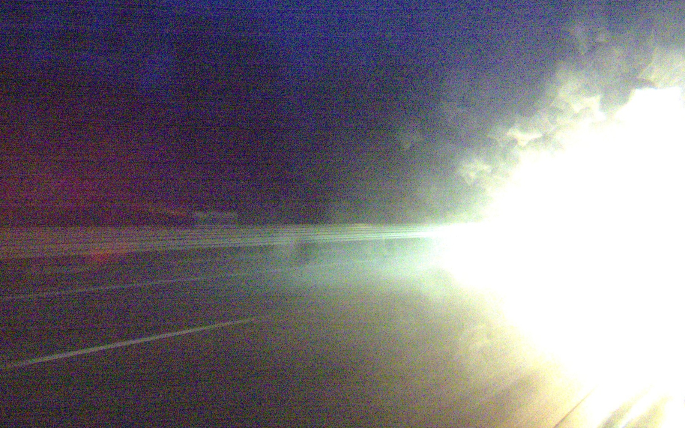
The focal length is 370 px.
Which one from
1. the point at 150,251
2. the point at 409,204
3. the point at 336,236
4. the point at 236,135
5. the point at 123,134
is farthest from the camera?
the point at 409,204

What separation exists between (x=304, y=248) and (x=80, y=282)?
301 inches

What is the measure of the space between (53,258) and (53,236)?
0.55 meters

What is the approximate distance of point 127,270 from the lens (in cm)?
1071

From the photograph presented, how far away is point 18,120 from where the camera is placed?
1579 centimetres

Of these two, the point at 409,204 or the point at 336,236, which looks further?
the point at 409,204

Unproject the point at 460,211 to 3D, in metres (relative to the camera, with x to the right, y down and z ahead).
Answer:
(9.73, -0.18, 31.07)

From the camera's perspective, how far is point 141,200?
17713mm

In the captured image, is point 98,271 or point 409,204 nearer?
point 98,271

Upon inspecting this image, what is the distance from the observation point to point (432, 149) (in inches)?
1516

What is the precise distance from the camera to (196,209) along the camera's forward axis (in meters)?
19.0

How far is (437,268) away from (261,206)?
13.1 m

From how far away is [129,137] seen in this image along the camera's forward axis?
21.3 m

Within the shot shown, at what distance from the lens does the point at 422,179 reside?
39865 millimetres

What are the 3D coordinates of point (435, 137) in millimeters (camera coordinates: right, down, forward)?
(9166, -7231, 37042)

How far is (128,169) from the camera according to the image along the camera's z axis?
71.1 feet

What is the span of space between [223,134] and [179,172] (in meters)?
6.50

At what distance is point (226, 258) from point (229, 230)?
35.1 inches

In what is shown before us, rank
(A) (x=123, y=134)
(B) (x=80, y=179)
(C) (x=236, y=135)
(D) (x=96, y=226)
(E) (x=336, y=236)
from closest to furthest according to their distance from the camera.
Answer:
(D) (x=96, y=226)
(E) (x=336, y=236)
(B) (x=80, y=179)
(A) (x=123, y=134)
(C) (x=236, y=135)

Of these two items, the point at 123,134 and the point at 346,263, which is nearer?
the point at 346,263

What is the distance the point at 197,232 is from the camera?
11942 mm

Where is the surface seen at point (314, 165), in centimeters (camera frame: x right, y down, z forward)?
(-200, -342, 2714)

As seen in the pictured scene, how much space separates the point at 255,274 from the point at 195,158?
20.9 metres
